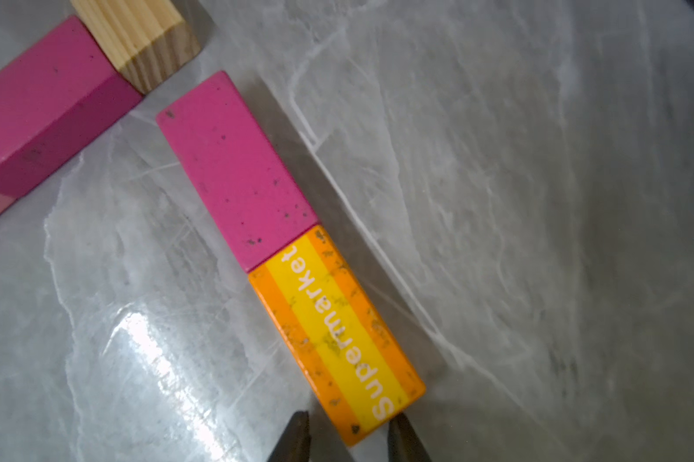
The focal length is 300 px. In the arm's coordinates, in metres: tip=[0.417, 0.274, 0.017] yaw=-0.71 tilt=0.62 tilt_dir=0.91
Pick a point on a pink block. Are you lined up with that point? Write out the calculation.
Pink block: pixel (257, 204)
Going straight down, the gripper lands at: (350, 429)
Error right in the image ~ -0.029 m
Error up in the image ~ 0.066 m
Image right, in the arm's axes = (cos(yaw), sin(yaw)) = (cos(-0.71), sin(-0.71)) = (0.758, -0.652)
Image up, in the arm's axes = (-sin(yaw), cos(yaw)) = (0.652, 0.758)
Move = error right * image right + error up * image up = -0.029 * (0.758, -0.652) + 0.066 * (0.652, 0.758) = (0.021, 0.069) m
Target = tip + move = (0.417, 0.274) + (0.021, 0.069) = (0.438, 0.343) m
Length of the move = sqrt(0.021**2 + 0.069**2) = 0.072 m
Lined up (within 0.02 m)? 0.072 >= 0.02, so no
